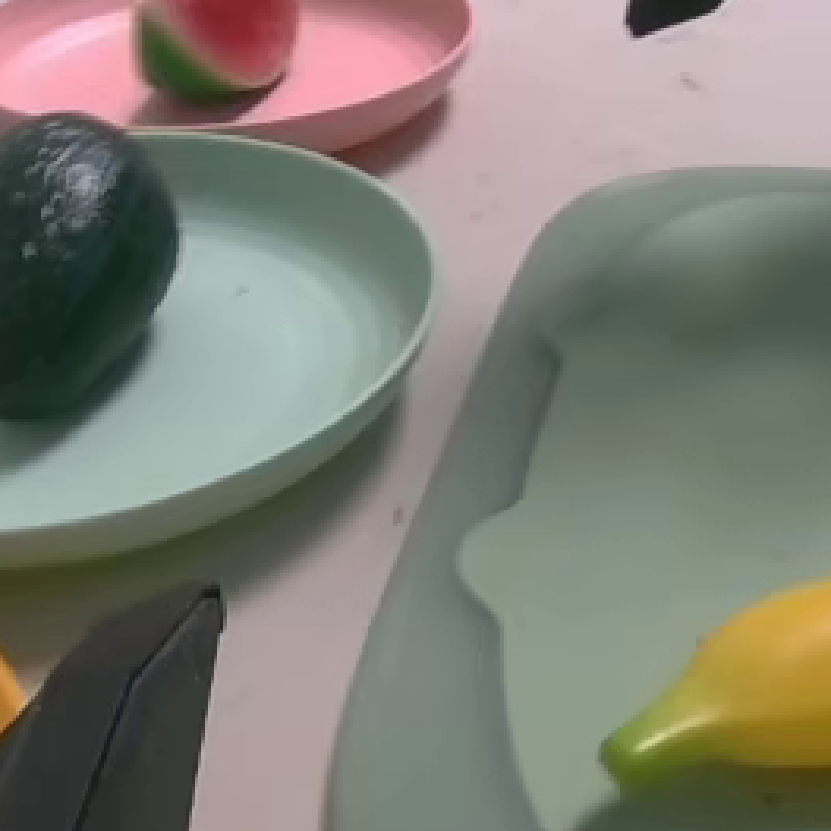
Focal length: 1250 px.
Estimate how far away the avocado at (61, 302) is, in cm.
31.4
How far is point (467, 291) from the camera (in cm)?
36.5
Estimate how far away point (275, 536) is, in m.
0.29
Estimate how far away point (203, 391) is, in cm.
32.5
